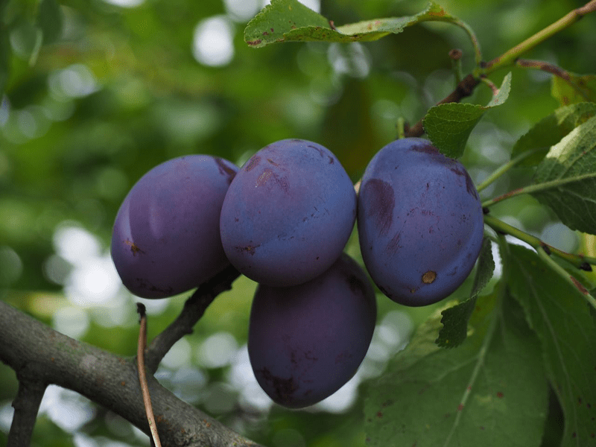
How much distance separates the camera from the green leaf near 467,306? (Unit: mm) Reply in plain English. Relative to the camera, the green leaf near 467,306 sits at a depth of 234 millimeters.
Check whether the distance from the camera to the cluster of plum near 302,246 exceeds 100 millimeters. Yes or no? Yes
How far does the camera sit from the tree branch near 188,316? (Unit: mm) Reply in plain English. In camera coordinates, the tree branch near 188,316 has a depth of 248 millimeters.
